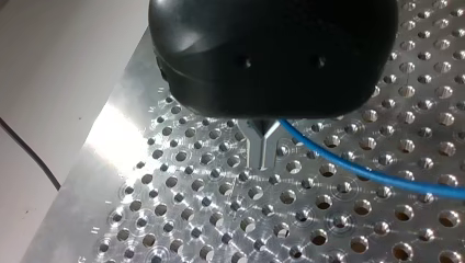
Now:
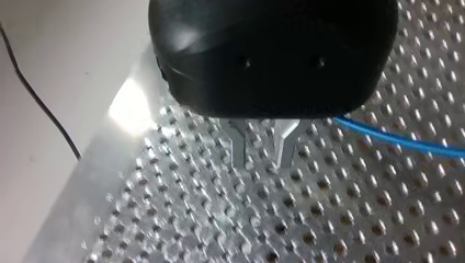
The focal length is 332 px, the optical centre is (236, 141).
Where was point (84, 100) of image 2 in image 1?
[78, 147]
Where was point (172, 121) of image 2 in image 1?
[166, 131]
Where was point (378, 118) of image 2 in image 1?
[416, 89]
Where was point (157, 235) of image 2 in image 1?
out of view
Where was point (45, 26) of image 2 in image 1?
[33, 80]
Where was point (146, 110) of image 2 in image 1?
[134, 124]
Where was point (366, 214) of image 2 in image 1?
[430, 205]
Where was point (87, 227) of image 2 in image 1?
out of view
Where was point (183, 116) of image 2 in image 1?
[179, 124]
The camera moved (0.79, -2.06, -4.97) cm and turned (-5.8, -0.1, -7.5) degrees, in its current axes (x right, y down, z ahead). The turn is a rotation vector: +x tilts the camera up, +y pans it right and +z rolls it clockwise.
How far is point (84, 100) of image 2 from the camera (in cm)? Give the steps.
In image 1: (78, 147)
Lens distortion: small
With the camera's turn undone = (78, 147) rotated by (5.8, 0.1, 7.5) degrees = (80, 93)
Parallax in y = 93 - 100 = -7 px, too small to triangulate
Depth ≈ 131.4 cm
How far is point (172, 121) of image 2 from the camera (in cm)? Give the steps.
In image 1: (166, 131)
Lens distortion: small
With the camera's turn undone = (166, 131) rotated by (5.8, 0.1, 7.5) degrees = (170, 88)
Parallax in y = 88 - 121 = -33 px
Pixels from centre = 88 - 141 = -53 px
Depth = (focal length * move down - pixels from centre * move ahead) / parallax = (332 * (-2.06) - (-53) * (-4.97)) / (-33) = (-683.92 - 263.41) / (-33) = -947.33 / (-33) = 28.7 cm
